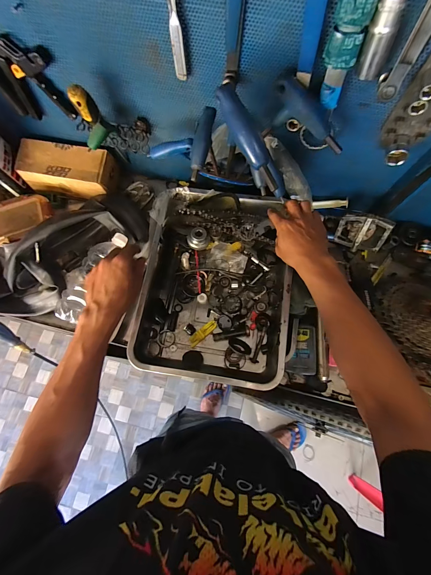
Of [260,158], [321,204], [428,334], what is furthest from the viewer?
[321,204]

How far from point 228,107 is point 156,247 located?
0.997ft

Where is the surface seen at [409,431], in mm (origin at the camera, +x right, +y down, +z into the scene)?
(212, 158, 294)

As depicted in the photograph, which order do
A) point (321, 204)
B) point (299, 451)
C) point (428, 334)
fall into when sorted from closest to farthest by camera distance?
point (428, 334)
point (321, 204)
point (299, 451)

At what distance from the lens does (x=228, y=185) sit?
0.597m

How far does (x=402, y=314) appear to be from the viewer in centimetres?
53.1

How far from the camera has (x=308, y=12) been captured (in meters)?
0.312

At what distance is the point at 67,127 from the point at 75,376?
0.559 meters

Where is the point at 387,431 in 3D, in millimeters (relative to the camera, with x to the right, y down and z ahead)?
(196, 164, 306)

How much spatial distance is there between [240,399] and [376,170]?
112.5 cm

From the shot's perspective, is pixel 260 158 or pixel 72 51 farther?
pixel 72 51

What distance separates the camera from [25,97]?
517 millimetres

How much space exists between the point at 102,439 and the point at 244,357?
111.7cm

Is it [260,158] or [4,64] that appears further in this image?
[4,64]

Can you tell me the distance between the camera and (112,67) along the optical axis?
44.6 centimetres

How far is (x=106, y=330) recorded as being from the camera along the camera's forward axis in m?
0.400

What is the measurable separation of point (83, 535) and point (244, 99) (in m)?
0.584

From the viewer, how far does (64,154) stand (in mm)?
620

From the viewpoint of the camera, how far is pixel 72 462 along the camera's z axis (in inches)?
14.40

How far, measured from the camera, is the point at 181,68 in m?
0.405

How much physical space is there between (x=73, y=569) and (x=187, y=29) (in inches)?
23.29

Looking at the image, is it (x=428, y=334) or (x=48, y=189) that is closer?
(x=428, y=334)

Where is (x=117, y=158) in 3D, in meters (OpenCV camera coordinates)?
(-0.231, -0.305, 0.637)
